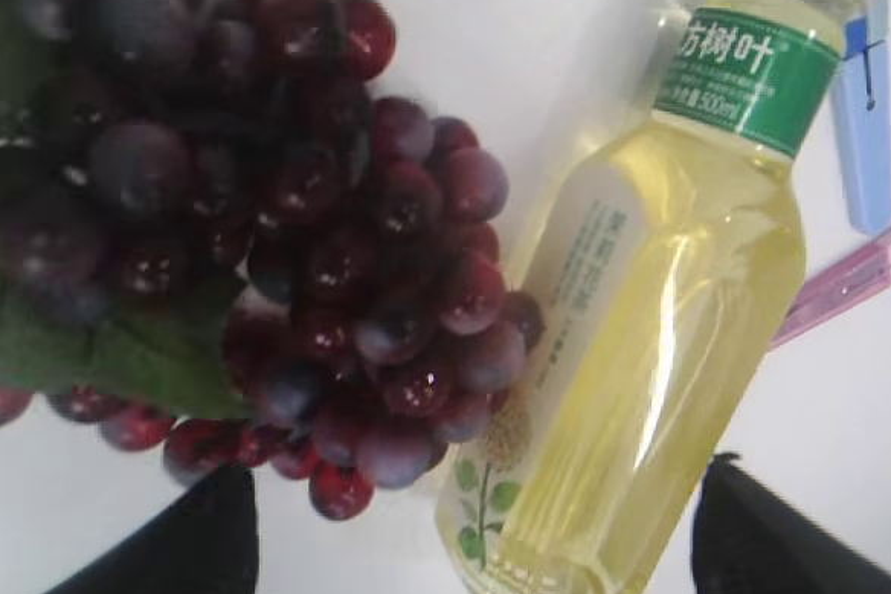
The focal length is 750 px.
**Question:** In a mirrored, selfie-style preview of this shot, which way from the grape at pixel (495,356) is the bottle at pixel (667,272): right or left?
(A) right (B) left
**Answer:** (B)

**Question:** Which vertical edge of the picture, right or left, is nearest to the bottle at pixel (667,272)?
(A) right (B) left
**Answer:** (A)

